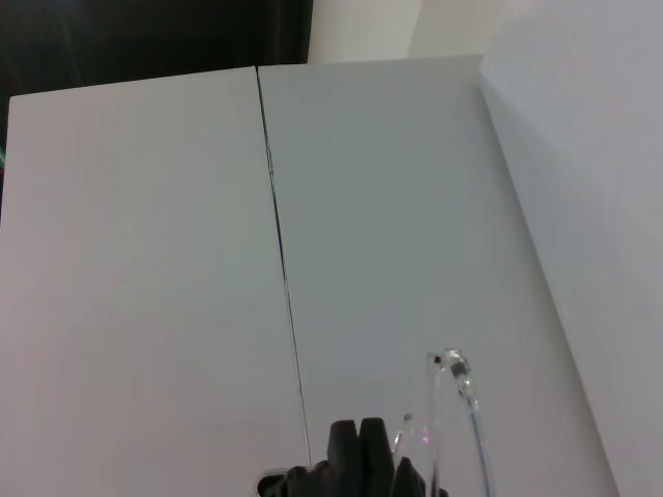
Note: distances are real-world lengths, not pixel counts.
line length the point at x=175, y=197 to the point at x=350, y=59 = 122.2 centimeters.
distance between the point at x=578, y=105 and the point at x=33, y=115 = 74.3 centimeters.
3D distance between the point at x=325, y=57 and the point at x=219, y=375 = 170.9 centimeters.
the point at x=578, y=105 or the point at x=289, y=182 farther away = The point at x=289, y=182.
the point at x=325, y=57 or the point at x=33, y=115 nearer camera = The point at x=33, y=115.
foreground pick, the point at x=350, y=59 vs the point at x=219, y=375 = The point at x=219, y=375.
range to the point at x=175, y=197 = 87.2 centimeters.
